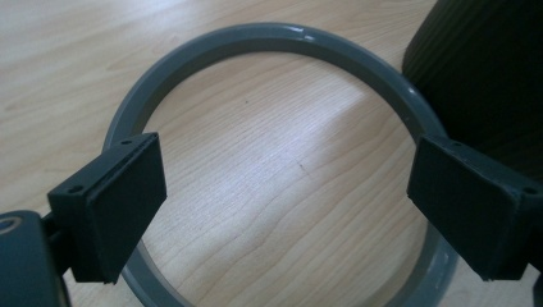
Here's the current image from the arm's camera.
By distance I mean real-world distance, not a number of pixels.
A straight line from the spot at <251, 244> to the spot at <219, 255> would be 2.2 centimetres long.
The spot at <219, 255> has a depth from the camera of 18.3 centimetres.
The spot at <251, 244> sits 18.8 centimetres from the camera.
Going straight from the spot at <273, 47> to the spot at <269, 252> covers 18.0 centimetres.
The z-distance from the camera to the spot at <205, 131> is 21.9 centimetres.
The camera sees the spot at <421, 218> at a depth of 21.0 centimetres.
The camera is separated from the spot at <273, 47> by 25.9 centimetres.
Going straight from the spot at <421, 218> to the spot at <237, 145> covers 15.2 centimetres.
